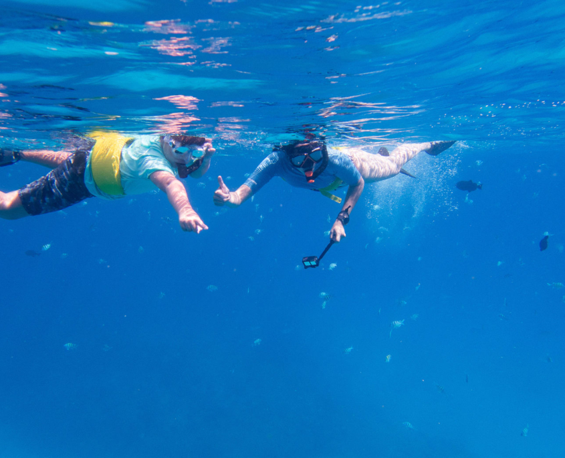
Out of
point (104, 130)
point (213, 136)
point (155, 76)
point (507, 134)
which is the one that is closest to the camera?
point (155, 76)

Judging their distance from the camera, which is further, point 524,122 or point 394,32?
point 524,122

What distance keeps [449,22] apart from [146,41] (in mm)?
4886

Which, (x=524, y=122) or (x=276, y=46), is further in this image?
(x=524, y=122)

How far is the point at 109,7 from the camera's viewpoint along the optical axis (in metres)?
4.03

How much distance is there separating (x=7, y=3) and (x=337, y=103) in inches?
264

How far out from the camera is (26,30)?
14.8 ft

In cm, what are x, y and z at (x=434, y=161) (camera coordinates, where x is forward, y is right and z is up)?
(2944, 1458, 643)

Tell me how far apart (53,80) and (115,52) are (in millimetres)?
2110

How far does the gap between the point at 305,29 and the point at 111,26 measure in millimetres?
2852

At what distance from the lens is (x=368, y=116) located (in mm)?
9984

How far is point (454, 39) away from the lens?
18.1 ft

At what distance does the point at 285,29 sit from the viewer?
4.73m

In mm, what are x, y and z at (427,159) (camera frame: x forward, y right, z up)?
(27188, 12815, 6112)

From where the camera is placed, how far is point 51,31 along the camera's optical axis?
4562mm

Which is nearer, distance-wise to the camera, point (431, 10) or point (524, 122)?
point (431, 10)

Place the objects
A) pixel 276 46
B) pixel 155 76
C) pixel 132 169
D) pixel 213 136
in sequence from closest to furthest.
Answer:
pixel 132 169, pixel 276 46, pixel 155 76, pixel 213 136

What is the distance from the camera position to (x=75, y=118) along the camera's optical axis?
906cm

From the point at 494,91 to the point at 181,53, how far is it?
8.42 m

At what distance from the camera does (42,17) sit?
13.8 feet

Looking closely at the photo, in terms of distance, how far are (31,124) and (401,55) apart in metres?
11.1

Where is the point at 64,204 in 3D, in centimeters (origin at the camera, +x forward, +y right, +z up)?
(522, -370, 41)

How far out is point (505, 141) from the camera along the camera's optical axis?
20266 millimetres
